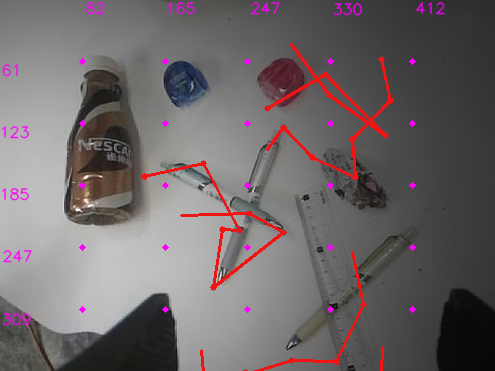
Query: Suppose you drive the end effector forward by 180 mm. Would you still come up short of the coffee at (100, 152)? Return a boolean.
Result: True
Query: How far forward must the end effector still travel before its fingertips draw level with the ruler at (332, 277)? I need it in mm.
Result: 262 mm from the fingertips.
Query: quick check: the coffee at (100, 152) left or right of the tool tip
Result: Looks like left.
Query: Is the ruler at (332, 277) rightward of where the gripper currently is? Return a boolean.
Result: True
